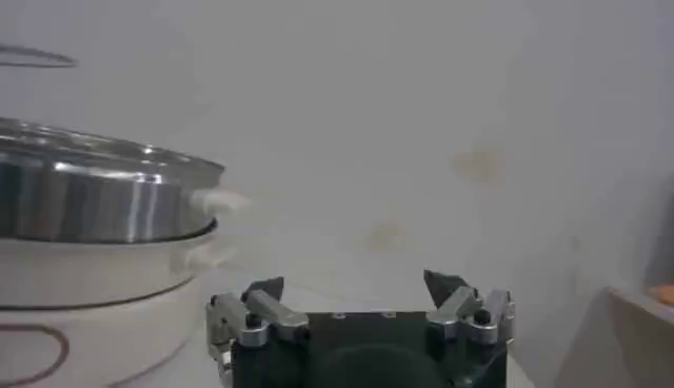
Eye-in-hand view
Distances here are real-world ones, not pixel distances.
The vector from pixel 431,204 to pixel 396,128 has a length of 15.8 cm.
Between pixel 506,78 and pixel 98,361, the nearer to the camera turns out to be pixel 98,361.
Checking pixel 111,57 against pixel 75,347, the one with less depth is pixel 75,347.
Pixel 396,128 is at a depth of 65.0 cm.
